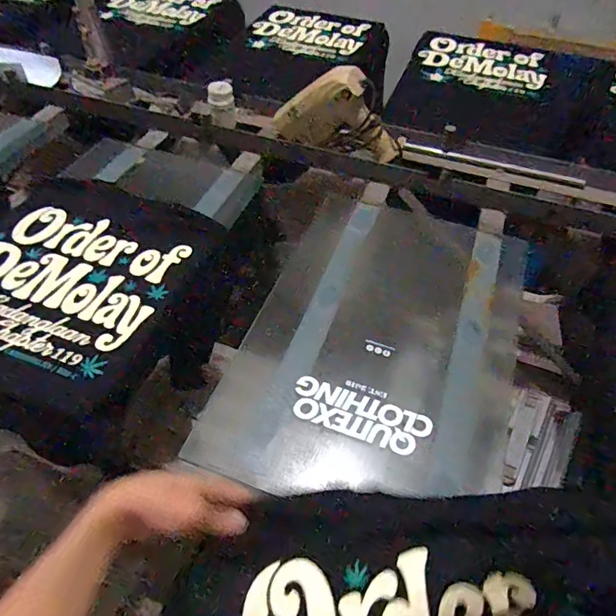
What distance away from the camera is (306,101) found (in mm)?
1000

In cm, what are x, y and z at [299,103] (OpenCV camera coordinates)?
(-1.8, -44.4, 100.7)

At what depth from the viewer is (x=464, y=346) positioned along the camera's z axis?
2.437 feet

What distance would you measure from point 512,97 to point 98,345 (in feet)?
4.067

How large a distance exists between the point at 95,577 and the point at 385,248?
0.686 m

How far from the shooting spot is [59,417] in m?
0.680

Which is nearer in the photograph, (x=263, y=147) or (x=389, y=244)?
(x=389, y=244)

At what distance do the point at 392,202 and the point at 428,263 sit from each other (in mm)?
197

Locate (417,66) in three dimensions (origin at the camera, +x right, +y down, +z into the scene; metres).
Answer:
(0.327, -0.723, 1.388)

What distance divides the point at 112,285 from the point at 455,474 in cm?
62.3

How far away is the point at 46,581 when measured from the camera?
15.00 inches

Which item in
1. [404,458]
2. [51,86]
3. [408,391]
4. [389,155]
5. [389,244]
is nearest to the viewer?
[404,458]

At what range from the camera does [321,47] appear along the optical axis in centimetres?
147.4

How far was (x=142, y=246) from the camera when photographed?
883 millimetres

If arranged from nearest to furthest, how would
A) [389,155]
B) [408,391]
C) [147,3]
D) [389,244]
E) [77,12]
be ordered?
1. [408,391]
2. [389,244]
3. [389,155]
4. [77,12]
5. [147,3]

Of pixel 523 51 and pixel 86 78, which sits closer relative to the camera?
pixel 86 78

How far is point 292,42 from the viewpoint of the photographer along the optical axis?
4.821 ft

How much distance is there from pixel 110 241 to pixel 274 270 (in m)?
0.316

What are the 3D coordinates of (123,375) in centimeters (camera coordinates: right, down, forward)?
(-29.3, 10.7, 73.6)

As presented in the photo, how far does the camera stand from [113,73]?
1.214 metres

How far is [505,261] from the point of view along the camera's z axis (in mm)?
861

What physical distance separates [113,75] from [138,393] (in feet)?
2.969
